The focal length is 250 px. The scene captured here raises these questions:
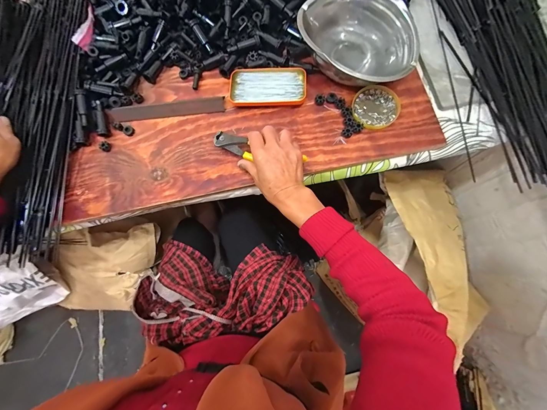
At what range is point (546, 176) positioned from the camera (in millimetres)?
401

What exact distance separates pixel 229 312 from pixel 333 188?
2.921 ft

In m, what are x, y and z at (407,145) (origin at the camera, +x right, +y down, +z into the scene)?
(0.241, -0.106, 0.445)

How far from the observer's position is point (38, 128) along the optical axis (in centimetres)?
47.5

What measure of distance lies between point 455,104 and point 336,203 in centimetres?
76.9

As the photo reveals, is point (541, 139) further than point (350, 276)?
Yes

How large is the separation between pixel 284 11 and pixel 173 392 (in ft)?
2.07

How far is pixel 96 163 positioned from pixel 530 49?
2.692 feet

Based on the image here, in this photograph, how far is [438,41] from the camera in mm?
494

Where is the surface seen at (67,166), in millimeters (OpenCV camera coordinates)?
(-399, -74, 480)

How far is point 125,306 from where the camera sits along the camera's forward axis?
3.333 ft

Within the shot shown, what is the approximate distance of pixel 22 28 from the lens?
19.58 inches

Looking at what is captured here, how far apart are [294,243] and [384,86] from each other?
31.31 inches

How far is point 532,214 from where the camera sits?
1.785 feet

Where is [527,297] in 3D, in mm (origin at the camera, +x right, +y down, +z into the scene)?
(617, 226, 603)

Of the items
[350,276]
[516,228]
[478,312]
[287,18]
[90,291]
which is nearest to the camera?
[350,276]

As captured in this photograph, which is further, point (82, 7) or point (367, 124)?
point (82, 7)

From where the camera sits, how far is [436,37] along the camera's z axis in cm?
49.6

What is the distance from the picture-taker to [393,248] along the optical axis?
0.59 meters

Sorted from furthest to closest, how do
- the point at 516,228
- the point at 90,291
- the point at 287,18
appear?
the point at 90,291, the point at 516,228, the point at 287,18

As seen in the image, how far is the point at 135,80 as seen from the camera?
0.51 m

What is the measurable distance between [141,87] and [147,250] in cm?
48.6

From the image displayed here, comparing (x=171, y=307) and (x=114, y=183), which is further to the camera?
(x=171, y=307)
